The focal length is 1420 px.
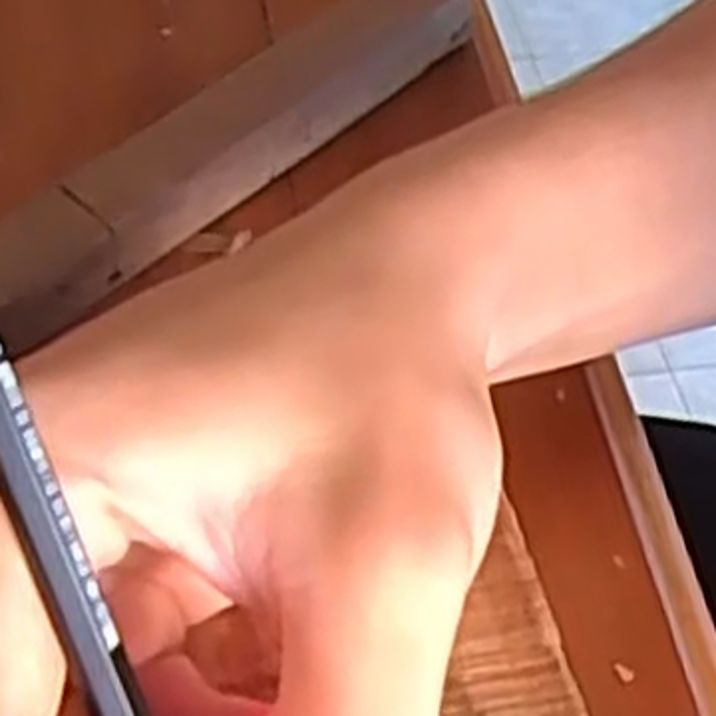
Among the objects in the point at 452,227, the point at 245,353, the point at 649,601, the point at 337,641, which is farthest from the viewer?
the point at 649,601

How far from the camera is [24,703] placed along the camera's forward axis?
0.177 meters

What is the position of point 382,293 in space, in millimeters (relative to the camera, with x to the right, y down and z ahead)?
(4, -10, 224)

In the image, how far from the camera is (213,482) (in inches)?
7.69

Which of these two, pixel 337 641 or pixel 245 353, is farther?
pixel 245 353

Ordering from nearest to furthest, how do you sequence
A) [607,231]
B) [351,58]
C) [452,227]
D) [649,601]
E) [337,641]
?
[337,641], [452,227], [607,231], [649,601], [351,58]

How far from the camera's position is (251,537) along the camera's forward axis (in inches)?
7.69

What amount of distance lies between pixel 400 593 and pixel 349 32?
0.261m

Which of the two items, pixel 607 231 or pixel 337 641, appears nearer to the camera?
pixel 337 641

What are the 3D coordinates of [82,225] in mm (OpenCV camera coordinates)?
(-71, -34, 360)

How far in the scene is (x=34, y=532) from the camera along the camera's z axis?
0.181 metres

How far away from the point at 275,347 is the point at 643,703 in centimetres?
13.3

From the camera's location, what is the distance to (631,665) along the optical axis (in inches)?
11.84

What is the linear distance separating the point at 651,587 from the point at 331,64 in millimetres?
177

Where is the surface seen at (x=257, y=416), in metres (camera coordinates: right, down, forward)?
(-0.014, 0.008, 0.199)

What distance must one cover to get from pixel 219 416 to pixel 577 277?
0.094 meters

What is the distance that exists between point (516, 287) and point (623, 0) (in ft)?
5.073

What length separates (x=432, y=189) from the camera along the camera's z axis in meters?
0.247

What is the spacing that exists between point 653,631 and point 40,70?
0.849ft

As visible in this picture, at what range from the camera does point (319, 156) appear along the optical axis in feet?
1.352

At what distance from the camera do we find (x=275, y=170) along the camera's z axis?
404 mm

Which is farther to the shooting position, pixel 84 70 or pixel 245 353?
pixel 84 70

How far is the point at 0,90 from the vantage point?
0.429m
